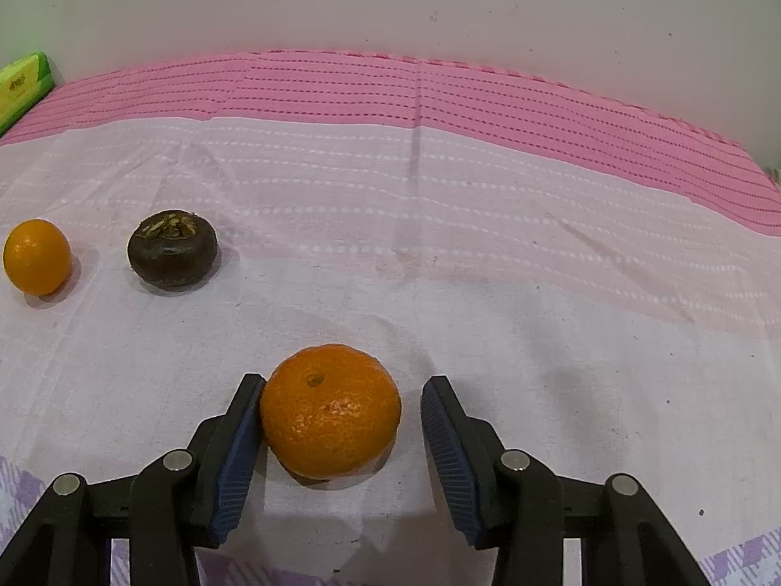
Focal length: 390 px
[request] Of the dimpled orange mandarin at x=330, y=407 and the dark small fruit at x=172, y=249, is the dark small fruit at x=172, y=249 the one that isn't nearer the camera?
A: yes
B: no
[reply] A
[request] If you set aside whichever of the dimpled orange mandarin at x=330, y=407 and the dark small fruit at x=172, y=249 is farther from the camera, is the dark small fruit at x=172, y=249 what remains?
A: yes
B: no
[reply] B
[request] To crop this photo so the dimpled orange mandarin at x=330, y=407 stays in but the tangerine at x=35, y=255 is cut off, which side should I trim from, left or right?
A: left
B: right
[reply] A
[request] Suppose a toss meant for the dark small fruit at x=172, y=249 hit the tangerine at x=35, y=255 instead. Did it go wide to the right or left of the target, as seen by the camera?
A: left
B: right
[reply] A
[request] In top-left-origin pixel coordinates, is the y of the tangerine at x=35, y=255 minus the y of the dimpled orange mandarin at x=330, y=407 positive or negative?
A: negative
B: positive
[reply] A
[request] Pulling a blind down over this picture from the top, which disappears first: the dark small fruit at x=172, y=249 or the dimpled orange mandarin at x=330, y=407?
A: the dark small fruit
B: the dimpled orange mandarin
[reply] A
